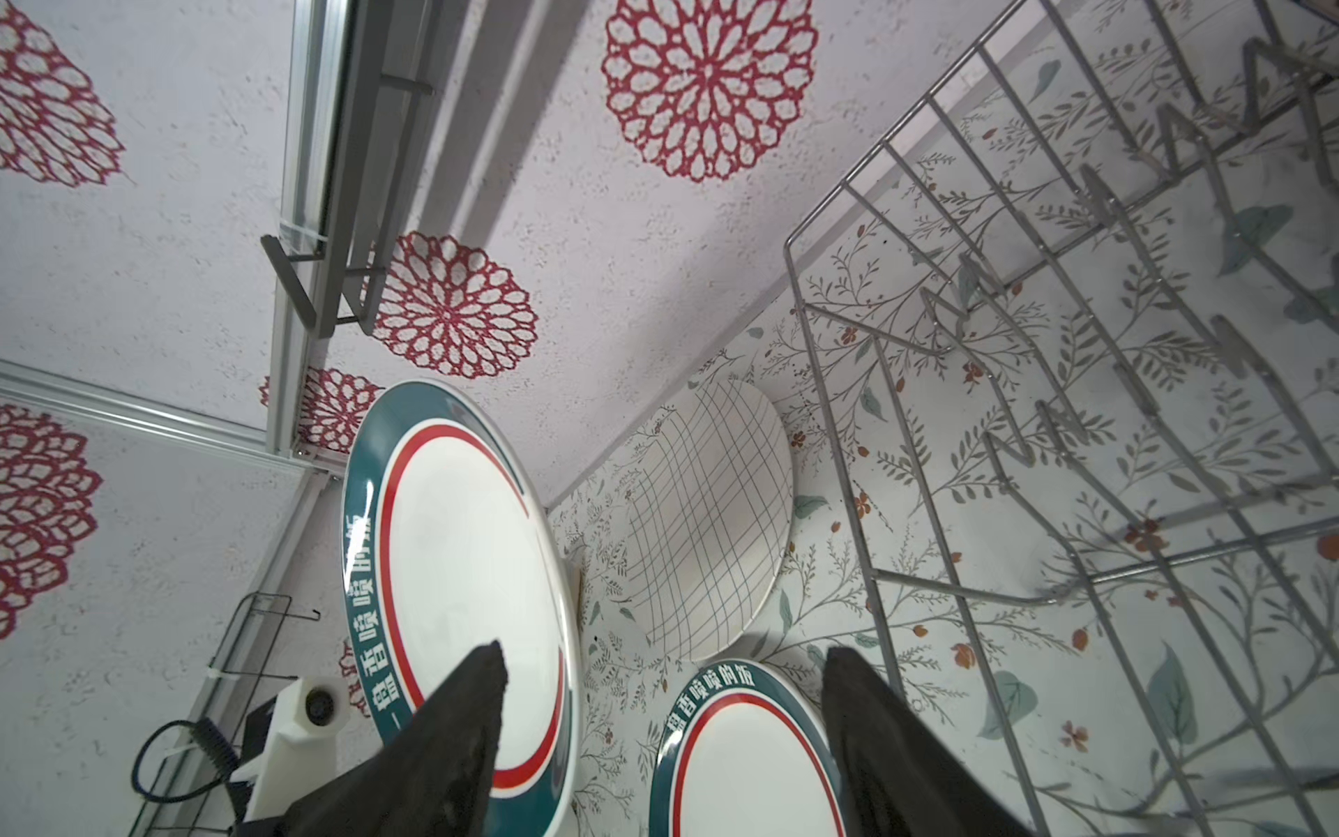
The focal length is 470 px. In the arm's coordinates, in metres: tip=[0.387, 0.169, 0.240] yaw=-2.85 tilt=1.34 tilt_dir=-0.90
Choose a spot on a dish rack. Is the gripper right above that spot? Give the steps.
Dish rack: at (1016, 364)
Where the gripper would land: (1146, 750)
Gap right in the picture ≈ 0.028 m, ignoring height (the point only appears left of the landing spot because of the viewpoint)
Gap up in the picture ≈ 0.182 m
Picture right, in the arm's axes = (cos(yaw), sin(yaw)) = (cos(-2.85), sin(-2.85)) = (-0.958, -0.287)
Picture up, in the arm's axes = (-sin(yaw), cos(yaw)) = (0.287, -0.958)
Move = gap right × picture right + gap up × picture up = 0.028 × (-0.958, -0.287) + 0.182 × (0.287, -0.958) = (0.025, -0.182) m
Target = tip + move = (0.387, 0.169) + (0.025, -0.182) = (0.412, -0.013) m
Distance to move = √(0.025² + (-0.182)²) = 0.184 m
Lined up (within 0.02 m)? 0.184 ≥ 0.02, so no
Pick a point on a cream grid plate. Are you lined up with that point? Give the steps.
Cream grid plate: at (709, 507)
Where the gripper would land: (1146, 750)
Gap right in the picture ≈ -0.247 m
Gap up in the picture ≈ 0.202 m
Picture right, in the arm's axes = (cos(yaw), sin(yaw)) = (cos(-2.85), sin(-2.85)) = (-0.958, -0.287)
Picture up, in the arm's axes = (-sin(yaw), cos(yaw)) = (0.287, -0.958)
Move = gap right × picture right + gap up × picture up = -0.247 × (-0.958, -0.287) + 0.202 × (0.287, -0.958) = (0.295, -0.123) m
Target = tip + move = (0.387, 0.169) + (0.295, -0.123) = (0.682, 0.046) m
Distance to move = √(0.295² + (-0.123)²) = 0.320 m
Lined up (within 0.02 m)? 0.320 ≥ 0.02, so no
